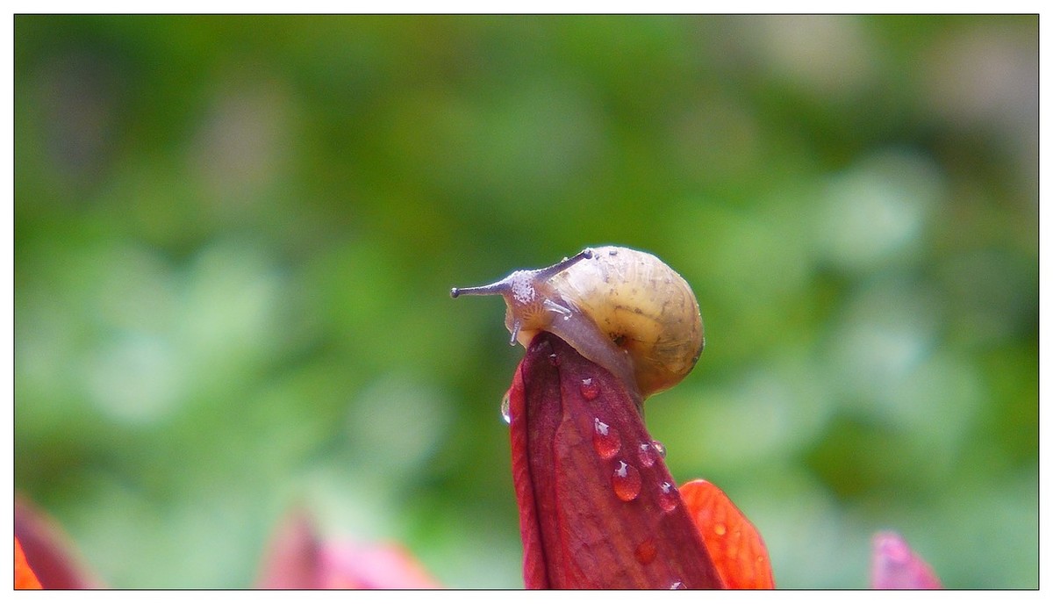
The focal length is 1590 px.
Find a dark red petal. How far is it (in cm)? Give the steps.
Position in the image: (595, 484)
Edge pixels: (527, 351), (646, 587)
Size in pixels = sqrt((646 - 527)^2 + (587 - 351)^2) = 264 px
Actual size: about 1.7 cm
Depth = focal length * actual size / size in pixels = 1590 * 1.7 / 264 = 10.2 cm
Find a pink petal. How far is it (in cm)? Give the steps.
Position in the image: (335, 563)
Edge pixels: (268, 555), (433, 579)
Size in pixels = sqrt((433 - 268)^2 + (579 - 555)^2) = 167 px
Actual size: about 1.4 cm
Depth = focal length * actual size / size in pixels = 1590 * 1.4 / 167 = 13.3 cm
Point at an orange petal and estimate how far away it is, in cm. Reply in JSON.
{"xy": [728, 537], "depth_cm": 11.4}
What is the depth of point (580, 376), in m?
0.103
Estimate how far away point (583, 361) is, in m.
0.105
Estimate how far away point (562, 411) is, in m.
0.103
